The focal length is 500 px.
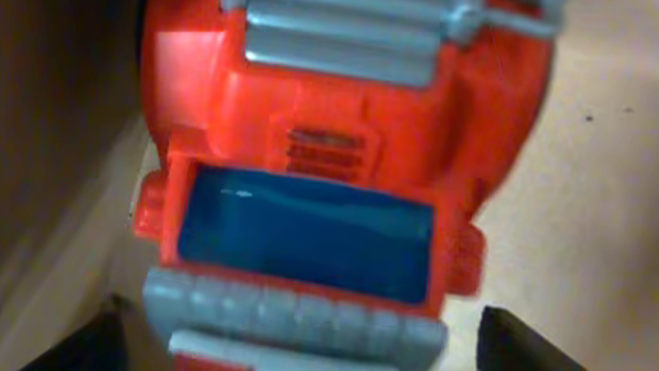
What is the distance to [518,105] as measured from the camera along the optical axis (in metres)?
0.069

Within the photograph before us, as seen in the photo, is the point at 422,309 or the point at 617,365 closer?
the point at 422,309

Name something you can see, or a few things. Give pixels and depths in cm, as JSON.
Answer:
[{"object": "red toy vehicle", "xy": [340, 160], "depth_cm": 6.7}]

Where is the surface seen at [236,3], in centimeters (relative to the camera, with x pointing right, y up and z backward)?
(-1.2, 2.3, -6.2)

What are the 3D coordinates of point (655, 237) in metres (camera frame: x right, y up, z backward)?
(0.094, -0.015, -0.151)

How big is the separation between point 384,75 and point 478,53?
0.014 metres

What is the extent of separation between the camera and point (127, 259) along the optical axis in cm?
15.0

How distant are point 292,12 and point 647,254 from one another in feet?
0.455

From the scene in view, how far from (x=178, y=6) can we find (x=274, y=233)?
0.034 m

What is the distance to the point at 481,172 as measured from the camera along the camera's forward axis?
0.238ft

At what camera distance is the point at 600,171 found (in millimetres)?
146

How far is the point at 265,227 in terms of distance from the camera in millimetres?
72

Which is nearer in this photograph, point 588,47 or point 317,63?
point 317,63

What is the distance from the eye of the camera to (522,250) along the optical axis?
152mm

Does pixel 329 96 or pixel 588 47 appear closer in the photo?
pixel 329 96

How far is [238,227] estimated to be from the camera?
0.072 m

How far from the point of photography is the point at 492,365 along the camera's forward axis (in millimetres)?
93

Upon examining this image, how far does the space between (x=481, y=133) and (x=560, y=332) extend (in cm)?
11.3
